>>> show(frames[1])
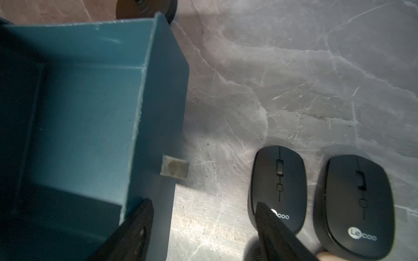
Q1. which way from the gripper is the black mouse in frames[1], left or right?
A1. right

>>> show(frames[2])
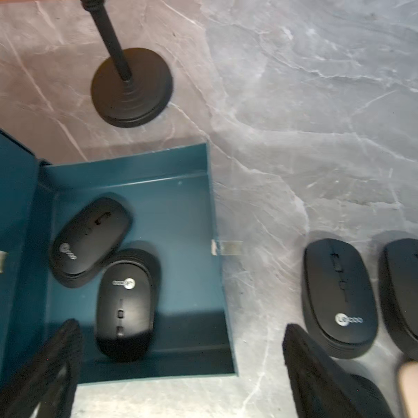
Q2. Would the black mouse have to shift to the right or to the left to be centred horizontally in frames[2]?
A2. left

